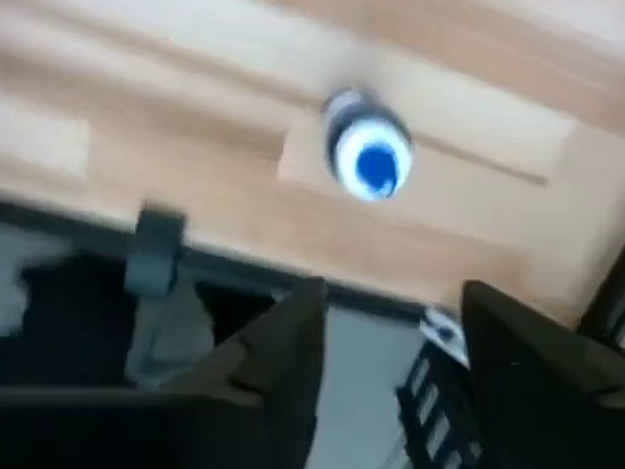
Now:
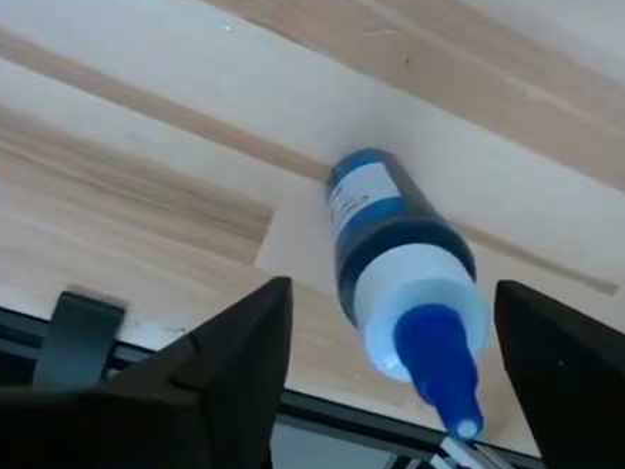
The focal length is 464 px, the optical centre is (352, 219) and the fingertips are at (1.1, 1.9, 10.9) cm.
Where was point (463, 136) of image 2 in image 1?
[418, 70]
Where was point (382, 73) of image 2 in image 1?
[355, 26]
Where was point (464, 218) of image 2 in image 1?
[423, 131]
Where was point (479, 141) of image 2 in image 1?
[430, 73]
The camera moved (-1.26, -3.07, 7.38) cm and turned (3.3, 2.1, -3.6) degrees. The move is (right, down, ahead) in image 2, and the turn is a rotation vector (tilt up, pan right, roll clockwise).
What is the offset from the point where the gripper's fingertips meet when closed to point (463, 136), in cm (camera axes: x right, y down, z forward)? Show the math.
Match in image 1: (418, 70)
Lens distortion: small
Without the rotation = (418, 70) rotated by (-3.3, -2.1, 3.6) degrees = (408, 103)
Shift in x = 408 - 463 = -55 px
Pixels from centre = 408 - 352 = 56 px
Depth = (focal length * move right - pixels from centre * move ahead) / shift = (464 * (-1.26) - 56 * 7.38) / (-55) = (-584.64 - 413.28) / (-55) = -997.92 / (-55) = 18.1 cm
Right of the camera = (x - centre x) * depth / focal length = (463 - 352) * 18.1 / 464 = 4.3 cm
Down from the camera = (y - centre y) * depth / focal length = (136 - 219) * 18.1 / 464 = -3.2 cm
Offset = (right, down, depth) - fingertips = (4.3, -3.2, 18.1) - (1.1, 1.9, 10.9) = (3.2, -5.1, 7.2) cm
Is that point where the fingertips would close? no
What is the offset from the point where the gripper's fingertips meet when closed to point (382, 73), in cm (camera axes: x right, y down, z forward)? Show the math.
Match in image 1: (355, 26)
Lens distortion: small
Without the rotation = (355, 26) rotated by (-3.3, -2.1, 3.6) degrees = (349, 57)
Shift in x = 349 - 382 = -33 px
Pixels from centre = 349 - 352 = -3 px
Depth = (focal length * move right - pixels from centre * move ahead) / shift = (464 * (-1.26) - (-3) * 7.38) / (-33) = (-584.64 - (-22.14)) / (-33) = -562.5 / (-33) = 17.0 cm
Right of the camera = (x - centre x) * depth / focal length = (382 - 352) * 17.0 / 464 = 1.1 cm
Down from the camera = (y - centre y) * depth / focal length = (73 - 219) * 17.0 / 464 = -5.3 cm
Offset = (right, down, depth) - fingertips = (1.1, -5.3, 17.0) - (1.1, 1.9, 10.9) = (0.0, -7.2, 6.1) cm
Is that point where the fingertips would close? no
